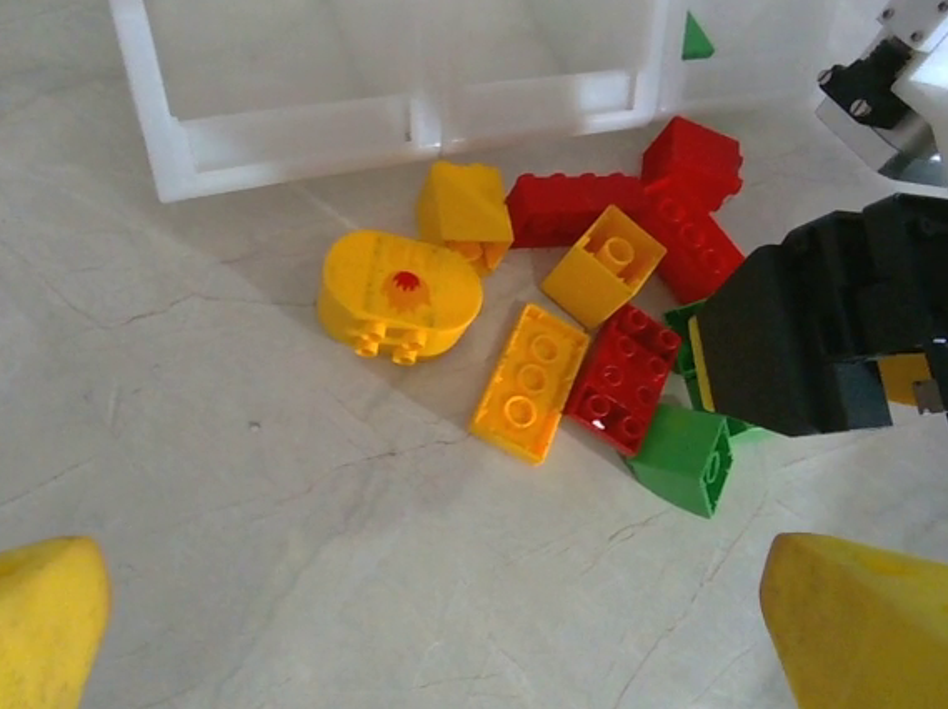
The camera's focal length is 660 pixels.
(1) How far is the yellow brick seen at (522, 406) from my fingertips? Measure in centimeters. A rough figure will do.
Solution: 18 centimeters
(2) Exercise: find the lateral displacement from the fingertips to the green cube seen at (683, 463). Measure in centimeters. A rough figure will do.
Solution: right by 10 centimeters
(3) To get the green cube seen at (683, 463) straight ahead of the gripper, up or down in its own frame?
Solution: down
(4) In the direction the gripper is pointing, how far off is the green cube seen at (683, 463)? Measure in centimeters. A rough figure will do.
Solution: 14 centimeters
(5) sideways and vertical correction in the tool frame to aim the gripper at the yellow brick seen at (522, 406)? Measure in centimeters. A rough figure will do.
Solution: right by 4 centimeters and down by 8 centimeters
